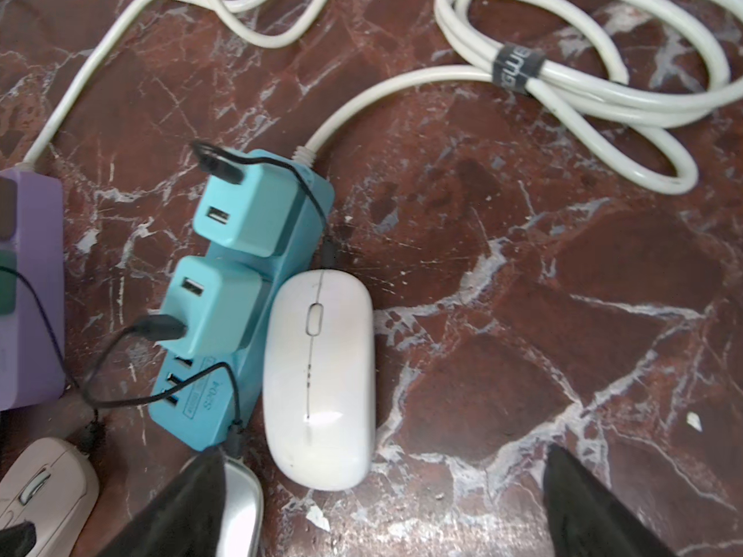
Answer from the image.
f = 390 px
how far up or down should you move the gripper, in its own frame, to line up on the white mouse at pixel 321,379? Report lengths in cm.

down by 5.6 centimeters

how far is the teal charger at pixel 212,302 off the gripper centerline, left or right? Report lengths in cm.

left by 7.7 centimeters

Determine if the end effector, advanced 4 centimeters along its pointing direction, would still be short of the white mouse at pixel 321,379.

yep

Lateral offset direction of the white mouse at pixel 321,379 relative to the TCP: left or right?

left

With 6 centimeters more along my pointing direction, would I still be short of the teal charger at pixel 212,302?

yep

